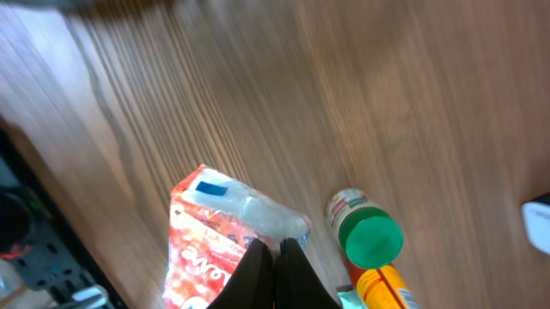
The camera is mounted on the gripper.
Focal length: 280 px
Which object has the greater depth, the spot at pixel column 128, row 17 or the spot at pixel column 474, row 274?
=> the spot at pixel column 474, row 274
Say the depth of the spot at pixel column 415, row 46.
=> 34.1 cm
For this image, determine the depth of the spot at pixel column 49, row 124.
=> 31.7 cm
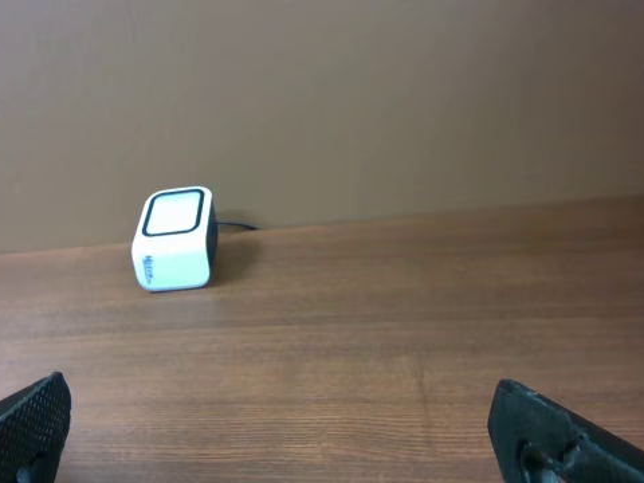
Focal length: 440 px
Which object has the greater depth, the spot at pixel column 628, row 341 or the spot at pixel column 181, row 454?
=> the spot at pixel column 628, row 341
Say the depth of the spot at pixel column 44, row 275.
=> 56.9 cm
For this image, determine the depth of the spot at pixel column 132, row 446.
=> 30.8 cm
